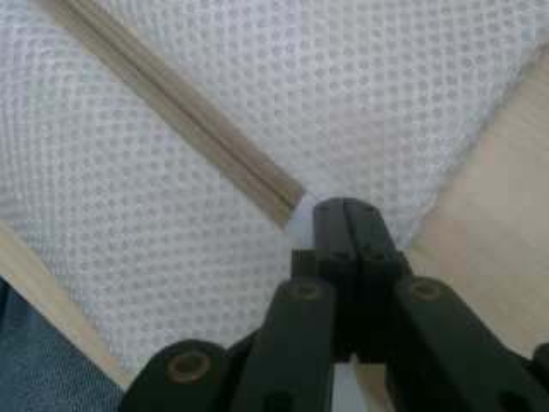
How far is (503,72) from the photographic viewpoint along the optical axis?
9.9cm

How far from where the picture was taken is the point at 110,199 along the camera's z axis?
10.3cm

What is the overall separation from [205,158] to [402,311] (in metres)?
0.065

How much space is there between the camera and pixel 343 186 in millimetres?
93

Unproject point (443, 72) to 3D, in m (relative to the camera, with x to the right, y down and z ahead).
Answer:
(0.047, -0.037, 0.100)

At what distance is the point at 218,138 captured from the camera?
10.7 centimetres

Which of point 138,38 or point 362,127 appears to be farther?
point 138,38

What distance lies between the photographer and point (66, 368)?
167mm

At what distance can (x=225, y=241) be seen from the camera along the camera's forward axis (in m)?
0.098

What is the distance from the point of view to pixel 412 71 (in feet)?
0.331

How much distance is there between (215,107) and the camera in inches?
4.50

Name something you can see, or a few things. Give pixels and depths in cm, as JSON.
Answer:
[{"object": "zipper", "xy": [184, 121], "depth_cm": 11.7}]

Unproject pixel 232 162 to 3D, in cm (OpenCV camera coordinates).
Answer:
(-1.1, -1.2, 10.3)

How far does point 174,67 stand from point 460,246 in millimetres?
102

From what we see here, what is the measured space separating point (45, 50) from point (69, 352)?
0.402 feet

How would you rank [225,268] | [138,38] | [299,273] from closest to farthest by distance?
[299,273] < [225,268] < [138,38]

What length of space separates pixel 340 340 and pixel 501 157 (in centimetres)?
7.4
